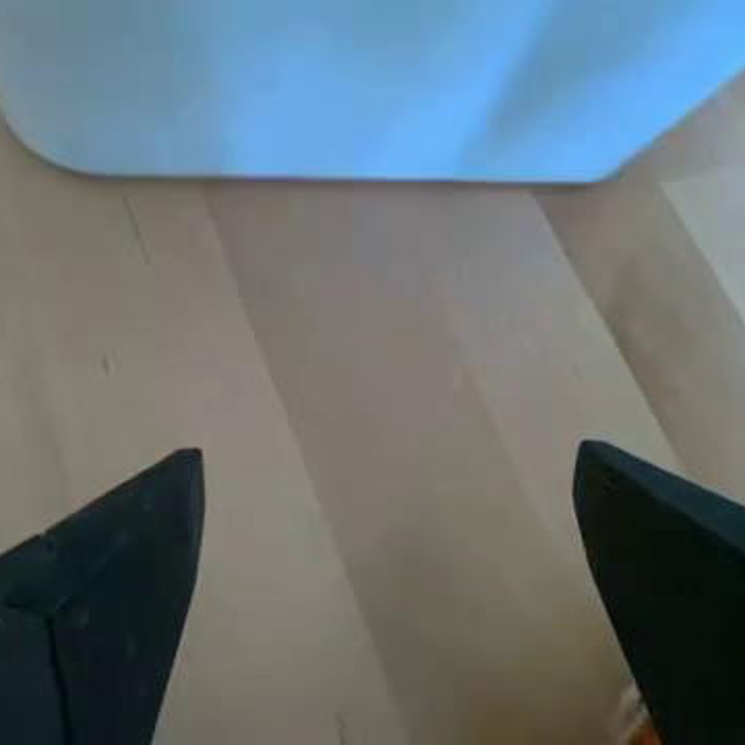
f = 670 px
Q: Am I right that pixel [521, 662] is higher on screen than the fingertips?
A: no
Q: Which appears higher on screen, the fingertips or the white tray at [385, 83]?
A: the white tray at [385, 83]
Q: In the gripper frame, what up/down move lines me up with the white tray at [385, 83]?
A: up 6.3 centimeters
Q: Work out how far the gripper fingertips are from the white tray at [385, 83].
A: 8.5 centimeters
